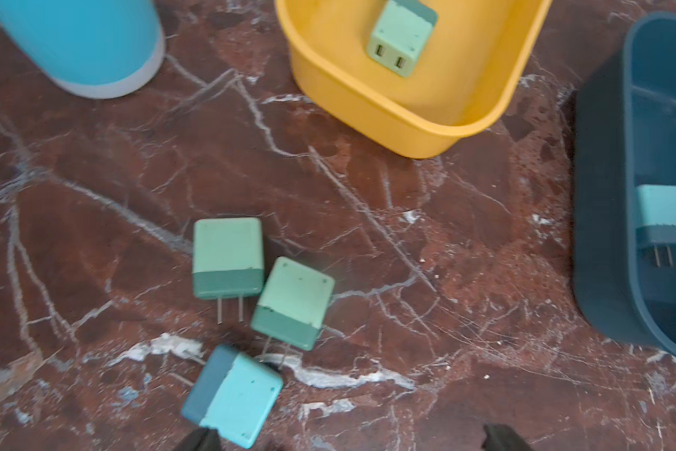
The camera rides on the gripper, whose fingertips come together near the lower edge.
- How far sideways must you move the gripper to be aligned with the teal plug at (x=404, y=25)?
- Right by 4 centimetres
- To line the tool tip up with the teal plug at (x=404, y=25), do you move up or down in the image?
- Up
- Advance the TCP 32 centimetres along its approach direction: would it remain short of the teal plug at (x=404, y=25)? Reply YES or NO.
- NO
